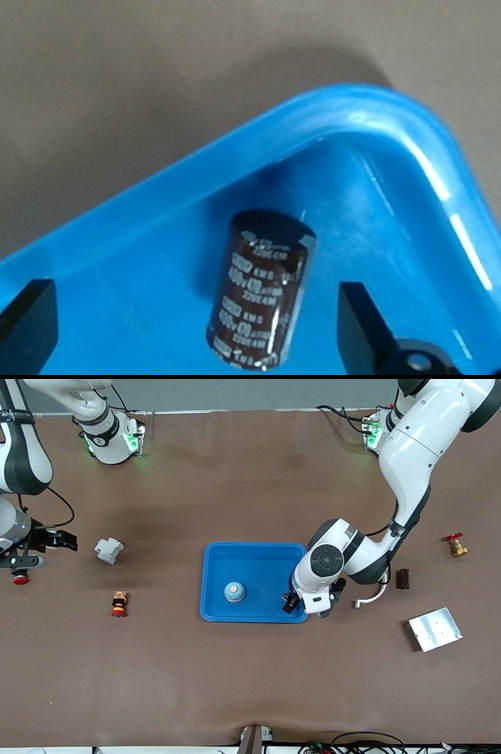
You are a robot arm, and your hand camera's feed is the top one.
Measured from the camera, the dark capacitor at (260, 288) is 15.3 centimeters away.
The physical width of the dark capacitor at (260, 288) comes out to 2.7 centimeters.
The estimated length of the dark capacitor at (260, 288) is 5.3 centimeters.
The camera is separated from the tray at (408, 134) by 13.8 centimeters.
